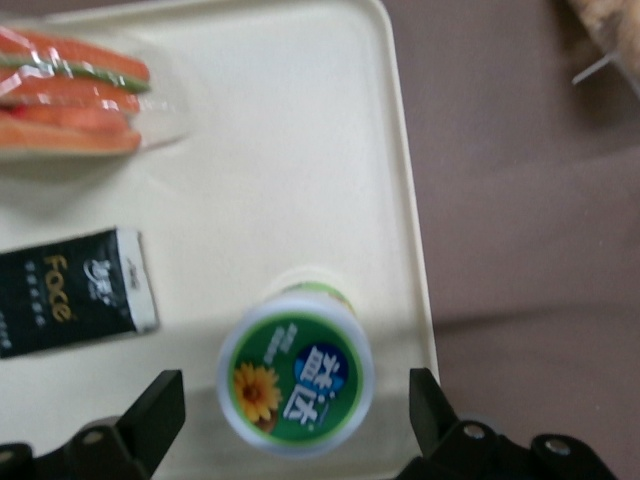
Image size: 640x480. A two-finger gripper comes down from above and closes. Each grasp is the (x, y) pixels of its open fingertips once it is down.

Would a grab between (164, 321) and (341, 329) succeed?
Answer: No

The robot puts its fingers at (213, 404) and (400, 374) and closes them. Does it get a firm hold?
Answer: Yes

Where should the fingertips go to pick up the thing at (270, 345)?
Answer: [[214, 330], [388, 384]]

